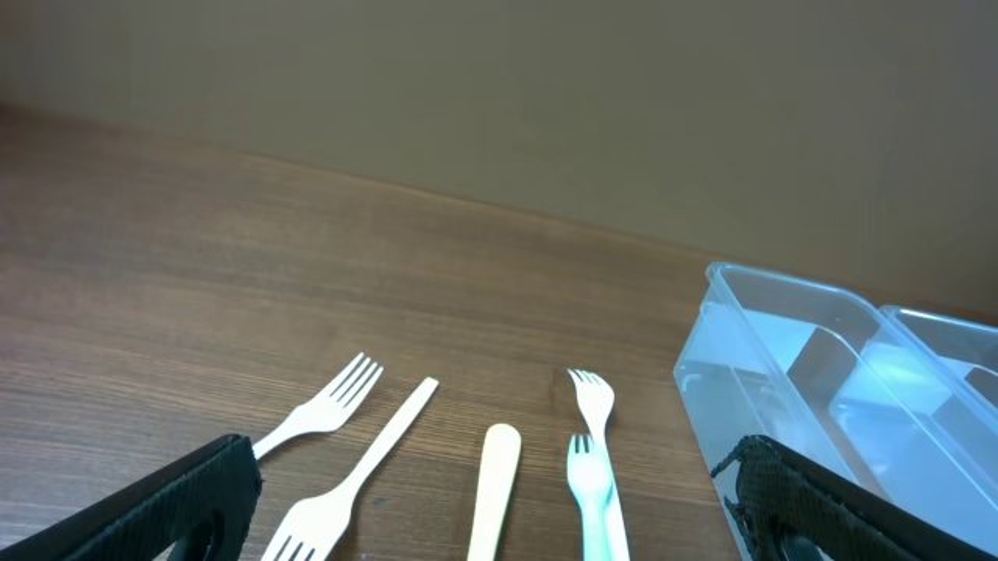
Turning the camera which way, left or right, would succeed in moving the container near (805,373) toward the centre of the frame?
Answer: right
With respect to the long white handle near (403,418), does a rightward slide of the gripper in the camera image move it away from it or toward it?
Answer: away from it
